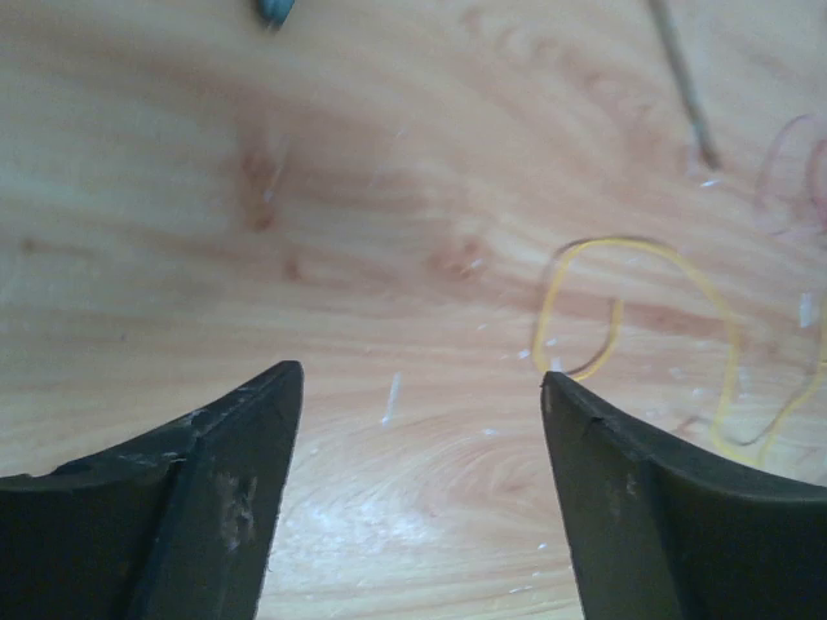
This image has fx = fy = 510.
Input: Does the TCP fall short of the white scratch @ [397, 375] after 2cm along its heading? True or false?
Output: True
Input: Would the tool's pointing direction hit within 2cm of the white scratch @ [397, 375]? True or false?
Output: False
